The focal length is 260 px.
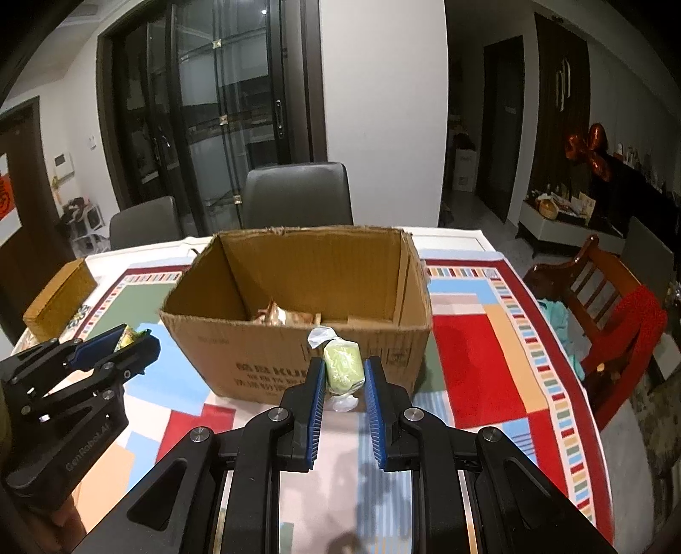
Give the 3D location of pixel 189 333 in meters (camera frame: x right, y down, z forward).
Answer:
(-0.134, 0.035, 0.197)

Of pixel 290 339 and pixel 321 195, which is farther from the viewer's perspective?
pixel 321 195

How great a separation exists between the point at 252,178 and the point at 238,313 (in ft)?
2.174

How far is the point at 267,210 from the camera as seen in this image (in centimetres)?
85.4

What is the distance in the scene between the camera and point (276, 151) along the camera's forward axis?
1258 millimetres

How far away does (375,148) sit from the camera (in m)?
1.127

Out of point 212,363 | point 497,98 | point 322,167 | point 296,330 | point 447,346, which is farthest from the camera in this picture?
point 497,98

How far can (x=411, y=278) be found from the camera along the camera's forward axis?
252 mm

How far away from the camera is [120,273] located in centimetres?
54.8

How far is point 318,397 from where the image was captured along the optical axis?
0.085 meters

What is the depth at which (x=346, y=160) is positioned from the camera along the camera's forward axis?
117.0 centimetres

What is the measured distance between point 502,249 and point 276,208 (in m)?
1.911

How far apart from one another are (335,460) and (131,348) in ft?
0.700

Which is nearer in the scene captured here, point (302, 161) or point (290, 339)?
point (290, 339)

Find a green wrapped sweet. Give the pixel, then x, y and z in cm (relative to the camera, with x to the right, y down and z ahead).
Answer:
(343, 369), at (-0.1, 3.5, 11.8)

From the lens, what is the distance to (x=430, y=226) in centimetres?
137.0

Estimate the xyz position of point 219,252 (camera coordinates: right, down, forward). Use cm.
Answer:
(-15.6, -5.1, 29.9)

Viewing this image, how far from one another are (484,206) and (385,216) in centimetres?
207.7
